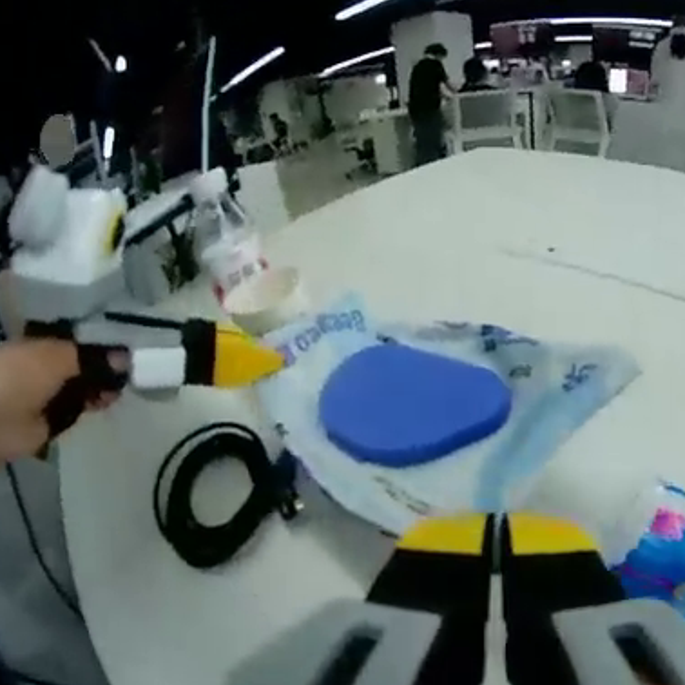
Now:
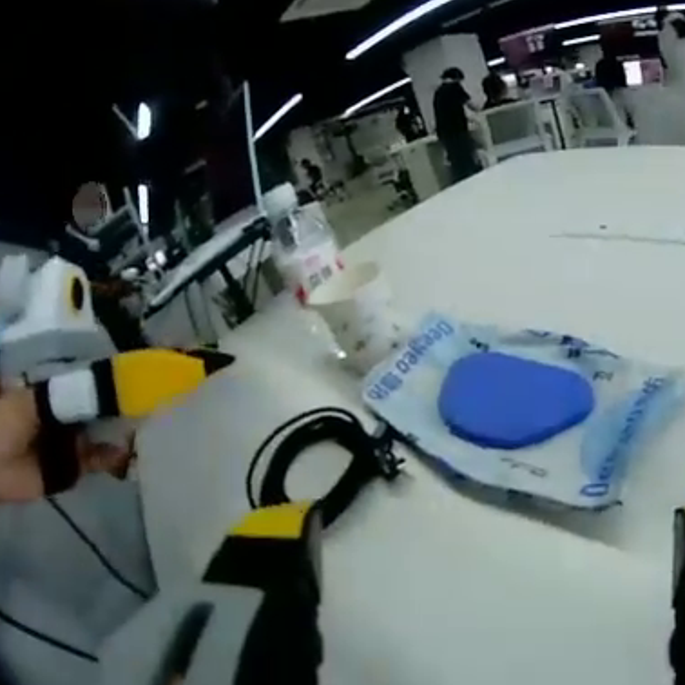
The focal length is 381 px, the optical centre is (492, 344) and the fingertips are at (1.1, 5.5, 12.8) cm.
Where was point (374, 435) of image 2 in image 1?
[275, 462]
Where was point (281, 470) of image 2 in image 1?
[187, 484]
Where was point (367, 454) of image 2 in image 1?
[268, 487]
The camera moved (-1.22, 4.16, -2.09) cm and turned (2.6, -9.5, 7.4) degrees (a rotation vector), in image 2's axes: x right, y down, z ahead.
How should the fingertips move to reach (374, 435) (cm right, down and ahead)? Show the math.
Same point in image 1: (275, 462)
Lens distortion: too large to triangulate
Estimated depth ~ 24.7 cm
Right of the camera ~ -8.1 cm
Down from the camera ~ 6.3 cm
From the fingertips = (right, down, depth) - fingertips = (-8.1, 6.3, 24.7) - (1.1, 5.5, 12.8) = (-9.2, 0.8, 11.9) cm
Between the fingers? no
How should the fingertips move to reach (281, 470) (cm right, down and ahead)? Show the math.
Same point in image 1: (187, 484)
Lens distortion: too large to triangulate
Estimated depth ~ 24.5 cm
Right of the camera ~ -15.9 cm
Down from the camera ~ 9.6 cm
From the fingertips = (right, down, depth) - fingertips = (-15.9, 9.6, 24.5) - (1.1, 5.5, 12.8) = (-17.0, 4.1, 11.7) cm
Between the fingers? no
